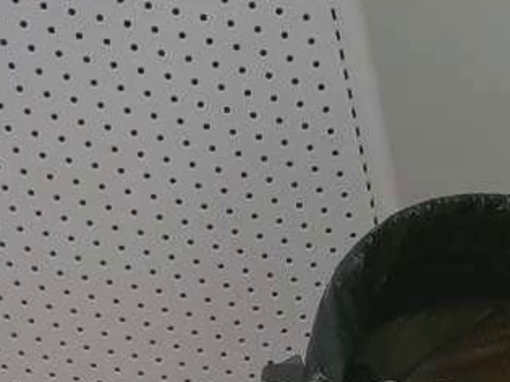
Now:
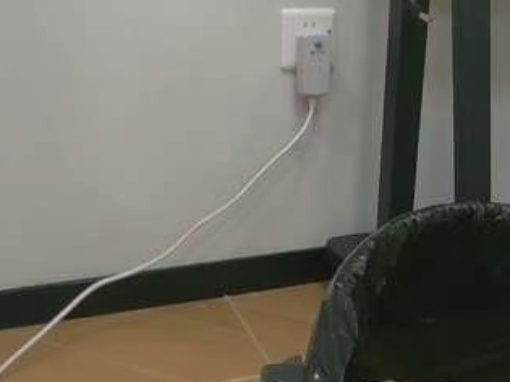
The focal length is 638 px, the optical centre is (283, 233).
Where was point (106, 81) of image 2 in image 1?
[508, 96]
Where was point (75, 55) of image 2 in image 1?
[482, 79]
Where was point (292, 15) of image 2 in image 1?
out of view
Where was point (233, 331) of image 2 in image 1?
out of view
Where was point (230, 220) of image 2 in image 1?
out of view
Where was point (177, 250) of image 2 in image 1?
out of view
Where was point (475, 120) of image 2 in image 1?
out of view
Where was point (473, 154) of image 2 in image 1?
out of view
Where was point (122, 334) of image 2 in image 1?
out of view
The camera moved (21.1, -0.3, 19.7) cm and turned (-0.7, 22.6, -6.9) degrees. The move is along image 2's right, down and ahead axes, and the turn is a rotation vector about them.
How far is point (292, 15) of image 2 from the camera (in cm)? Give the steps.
Match in image 1: out of view, so can't triangulate
Depth ≈ 91.3 cm
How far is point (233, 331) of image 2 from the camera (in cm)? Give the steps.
Match in image 1: out of view, so can't triangulate
Depth ≈ 92.9 cm
